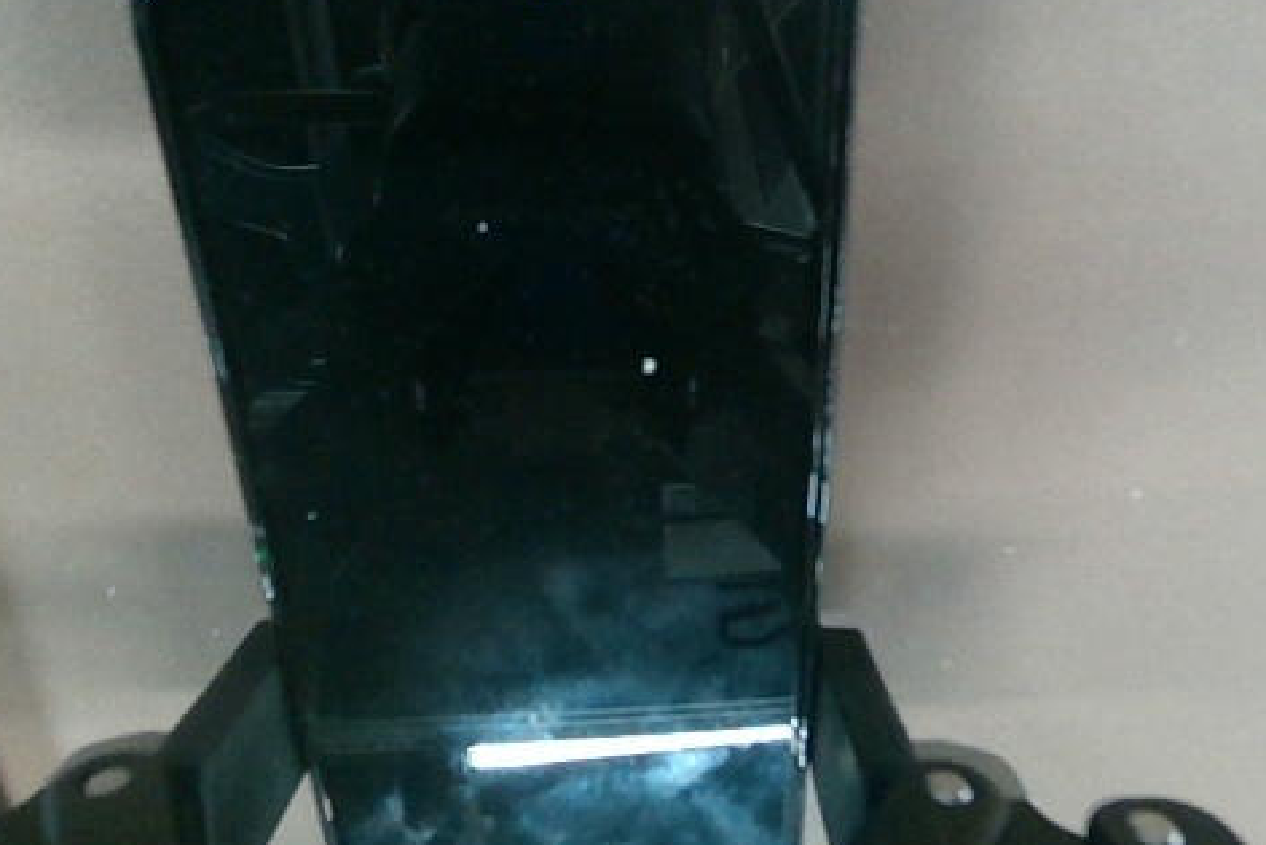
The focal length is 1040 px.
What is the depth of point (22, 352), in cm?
13.9
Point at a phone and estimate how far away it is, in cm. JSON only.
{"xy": [508, 178], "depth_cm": 10.5}
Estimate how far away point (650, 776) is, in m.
0.14
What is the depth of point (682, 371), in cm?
11.6
